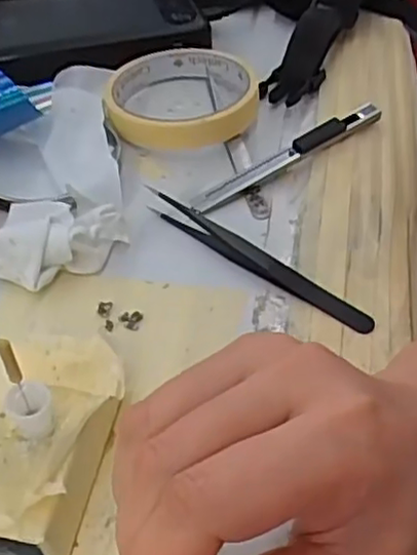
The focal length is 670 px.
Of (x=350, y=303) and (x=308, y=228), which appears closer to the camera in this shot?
(x=350, y=303)

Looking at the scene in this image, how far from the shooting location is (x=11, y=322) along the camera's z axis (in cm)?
30.2

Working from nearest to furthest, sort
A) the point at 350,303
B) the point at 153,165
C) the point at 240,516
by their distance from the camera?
1. the point at 240,516
2. the point at 350,303
3. the point at 153,165

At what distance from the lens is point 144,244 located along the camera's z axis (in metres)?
0.337

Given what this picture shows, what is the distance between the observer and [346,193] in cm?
35.3

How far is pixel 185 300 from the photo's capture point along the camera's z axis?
0.313 meters

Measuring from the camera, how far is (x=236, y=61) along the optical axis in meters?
0.418

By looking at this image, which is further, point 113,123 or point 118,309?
point 113,123

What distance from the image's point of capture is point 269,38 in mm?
502

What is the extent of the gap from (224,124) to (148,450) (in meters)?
0.249

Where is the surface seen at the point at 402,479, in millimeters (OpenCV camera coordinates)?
(48, 50, 156)

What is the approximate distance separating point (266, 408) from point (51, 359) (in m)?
0.111

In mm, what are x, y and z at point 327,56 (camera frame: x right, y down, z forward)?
(76, -139, 432)

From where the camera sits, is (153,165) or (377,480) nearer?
(377,480)

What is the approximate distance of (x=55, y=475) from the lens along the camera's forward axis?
0.707 feet

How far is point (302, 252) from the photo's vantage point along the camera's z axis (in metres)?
0.329

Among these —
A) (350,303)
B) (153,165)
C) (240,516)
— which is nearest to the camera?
(240,516)

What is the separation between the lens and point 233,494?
0.471 feet

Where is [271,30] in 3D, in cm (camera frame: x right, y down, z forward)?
(4.8, -17.8, 49.9)

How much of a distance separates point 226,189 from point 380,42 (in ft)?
0.633

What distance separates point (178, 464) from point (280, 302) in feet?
0.533

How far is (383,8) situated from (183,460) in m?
0.428
